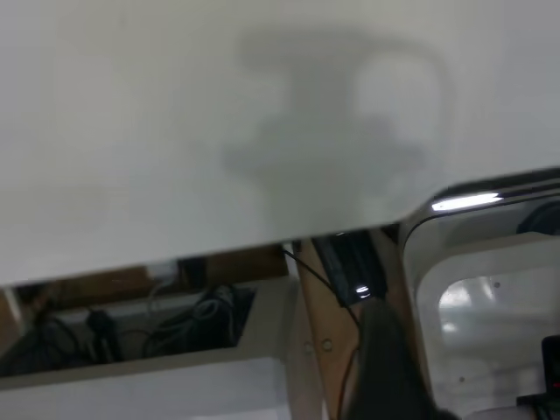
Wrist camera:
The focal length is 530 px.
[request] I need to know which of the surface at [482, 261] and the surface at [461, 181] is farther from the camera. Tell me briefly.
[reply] Probably the surface at [482, 261].
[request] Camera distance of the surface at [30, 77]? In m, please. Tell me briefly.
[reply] Approximately 0.463 metres.
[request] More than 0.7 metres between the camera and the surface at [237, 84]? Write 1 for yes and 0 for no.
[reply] 0
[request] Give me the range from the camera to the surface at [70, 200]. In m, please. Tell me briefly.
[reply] 0.493 metres.
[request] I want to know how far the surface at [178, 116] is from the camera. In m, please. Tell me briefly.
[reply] Depth: 0.457 metres.
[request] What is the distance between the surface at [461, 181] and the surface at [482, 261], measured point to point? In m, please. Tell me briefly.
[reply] roughly 0.188 metres
